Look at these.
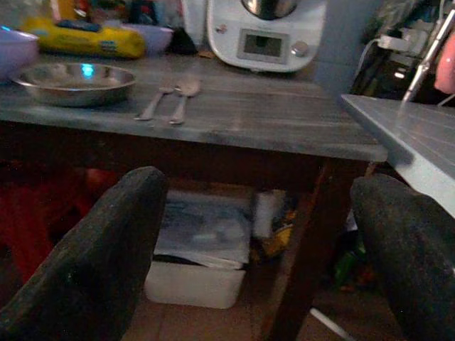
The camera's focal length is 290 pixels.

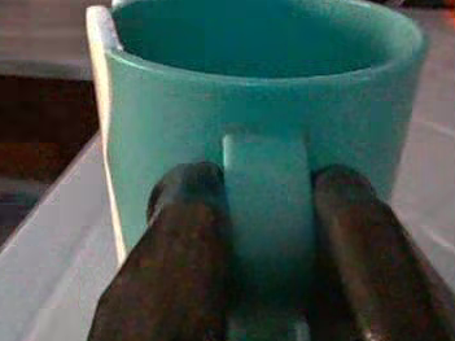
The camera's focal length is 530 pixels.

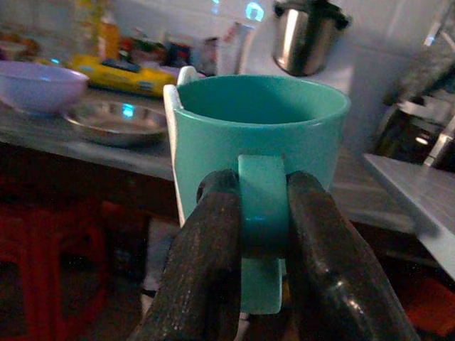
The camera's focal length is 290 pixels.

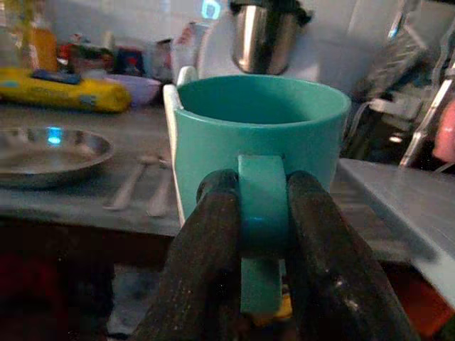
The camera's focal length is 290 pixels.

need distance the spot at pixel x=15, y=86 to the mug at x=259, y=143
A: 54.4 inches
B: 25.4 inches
B: 25.4 inches
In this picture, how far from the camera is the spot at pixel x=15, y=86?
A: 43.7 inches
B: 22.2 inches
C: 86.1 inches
B: 22.2 inches
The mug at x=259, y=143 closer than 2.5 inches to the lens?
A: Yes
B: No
B: No
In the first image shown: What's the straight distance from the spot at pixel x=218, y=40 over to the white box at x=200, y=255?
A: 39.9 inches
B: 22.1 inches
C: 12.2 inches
B: 22.1 inches
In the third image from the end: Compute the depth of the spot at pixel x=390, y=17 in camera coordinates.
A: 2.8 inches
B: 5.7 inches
B: 5.7 inches
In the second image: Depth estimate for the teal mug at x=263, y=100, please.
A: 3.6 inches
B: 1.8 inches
A: 3.6 inches
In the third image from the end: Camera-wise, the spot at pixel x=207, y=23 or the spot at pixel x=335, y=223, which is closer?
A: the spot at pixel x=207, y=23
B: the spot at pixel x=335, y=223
B: the spot at pixel x=335, y=223
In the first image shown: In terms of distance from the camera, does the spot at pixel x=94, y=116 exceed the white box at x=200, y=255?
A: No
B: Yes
A: No
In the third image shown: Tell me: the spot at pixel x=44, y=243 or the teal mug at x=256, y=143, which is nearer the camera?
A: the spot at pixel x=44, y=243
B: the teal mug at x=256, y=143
B: the teal mug at x=256, y=143
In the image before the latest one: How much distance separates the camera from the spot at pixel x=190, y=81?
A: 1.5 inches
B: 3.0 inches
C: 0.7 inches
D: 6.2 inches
D: 6.2 inches
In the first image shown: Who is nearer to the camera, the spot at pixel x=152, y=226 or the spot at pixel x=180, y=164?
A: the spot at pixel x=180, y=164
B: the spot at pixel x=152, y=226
B: the spot at pixel x=152, y=226
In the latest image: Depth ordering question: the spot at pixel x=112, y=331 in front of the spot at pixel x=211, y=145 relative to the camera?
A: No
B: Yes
A: No
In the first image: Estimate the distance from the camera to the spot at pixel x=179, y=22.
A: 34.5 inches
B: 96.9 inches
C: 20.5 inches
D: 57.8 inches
A: 34.5 inches
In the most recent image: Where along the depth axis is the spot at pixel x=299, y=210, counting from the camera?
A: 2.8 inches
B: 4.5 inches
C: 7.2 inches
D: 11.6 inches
A: 2.8 inches
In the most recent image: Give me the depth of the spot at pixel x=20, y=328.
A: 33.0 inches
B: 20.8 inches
A: 33.0 inches
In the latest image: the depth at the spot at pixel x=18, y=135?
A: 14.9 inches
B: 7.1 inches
A: 14.9 inches
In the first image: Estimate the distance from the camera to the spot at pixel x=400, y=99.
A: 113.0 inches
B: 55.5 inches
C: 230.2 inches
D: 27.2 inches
D: 27.2 inches
